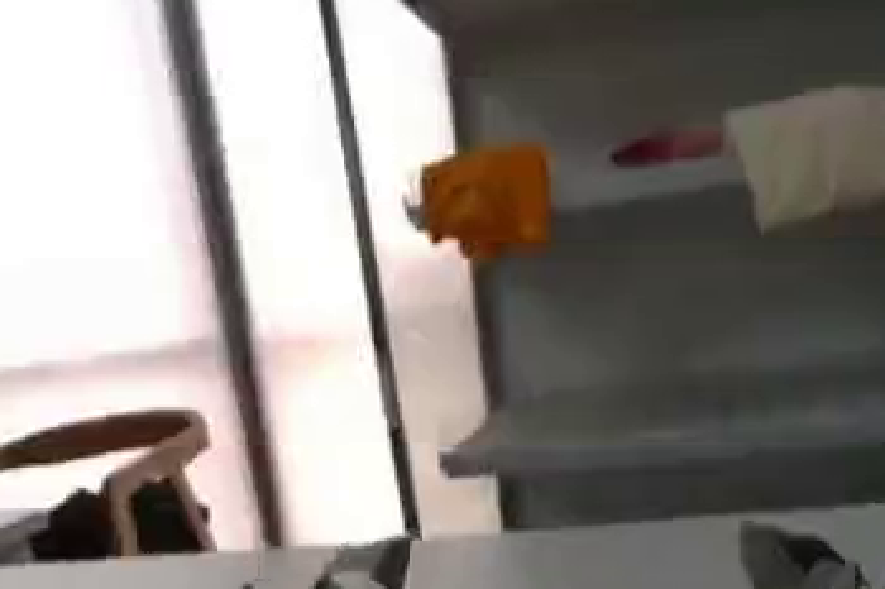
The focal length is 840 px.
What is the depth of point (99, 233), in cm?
201.4
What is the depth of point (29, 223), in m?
2.056
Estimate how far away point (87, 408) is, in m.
2.106
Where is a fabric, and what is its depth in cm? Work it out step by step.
Location: (812, 140)
Endpoints: (804, 94), (831, 212)
Size in the image = sqrt((831 - 804)^2 + (212 - 94)^2) = 121 px
Real size: about 15.4 cm
Distance = focal length * real size / size in the image = 840 * 15.4 / 121 = 106.9 cm
